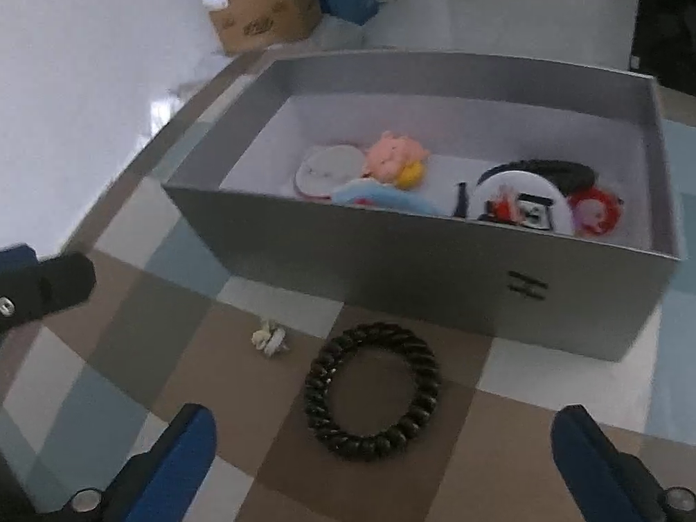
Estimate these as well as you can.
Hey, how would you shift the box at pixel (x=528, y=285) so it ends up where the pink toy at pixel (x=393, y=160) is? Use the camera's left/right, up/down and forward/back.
1.5 in left; 2.3 in up; 2.8 in forward

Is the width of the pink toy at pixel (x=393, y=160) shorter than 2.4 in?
yes

